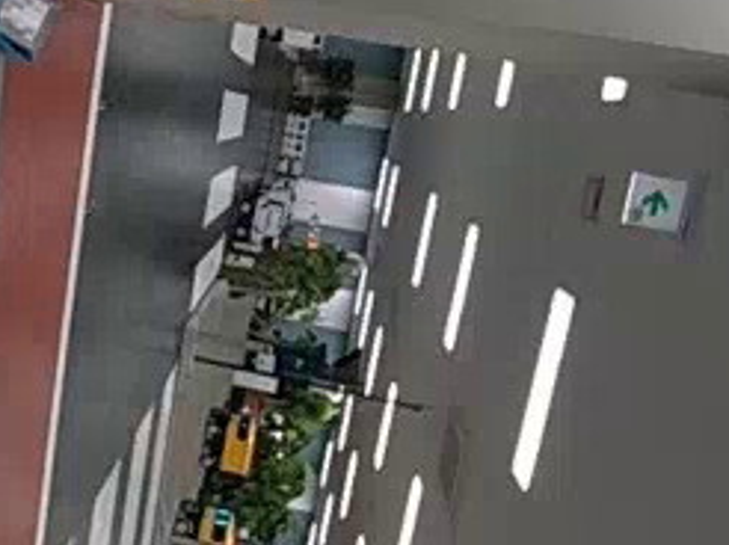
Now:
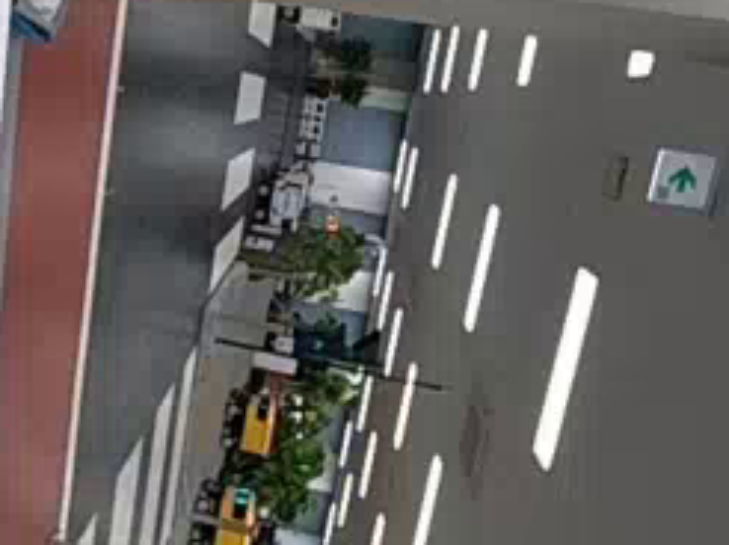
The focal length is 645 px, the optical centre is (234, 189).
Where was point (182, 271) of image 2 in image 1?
[161, 288]
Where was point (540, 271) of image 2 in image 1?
[519, 291]
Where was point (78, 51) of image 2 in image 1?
[60, 70]
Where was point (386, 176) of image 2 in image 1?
[367, 193]
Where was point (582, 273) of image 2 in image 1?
[559, 294]
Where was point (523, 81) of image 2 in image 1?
[501, 102]
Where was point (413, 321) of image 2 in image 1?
[393, 340]
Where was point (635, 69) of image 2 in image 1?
[609, 94]
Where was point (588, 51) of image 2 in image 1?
[563, 76]
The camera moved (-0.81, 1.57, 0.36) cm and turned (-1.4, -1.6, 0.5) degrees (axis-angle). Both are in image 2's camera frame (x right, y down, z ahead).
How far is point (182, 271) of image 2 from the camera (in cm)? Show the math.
Same point in image 1: (161, 288)
Lens distortion: small
Without the rotation = (161, 288) rotated by (1.4, 1.6, -0.5) degrees = (180, 272)
Shift in x = 180 - 182 = -2 px, too small to triangulate
Depth by eye ~ 534.6 cm
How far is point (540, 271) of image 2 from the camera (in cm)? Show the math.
Same point in image 1: (519, 291)
Lens distortion: small
Without the rotation = (519, 291) rotated by (1.4, 1.6, -0.5) degrees = (541, 274)
Shift in y = 274 - 271 = 3 px, too small to triangulate
Depth by eye ~ 467.9 cm
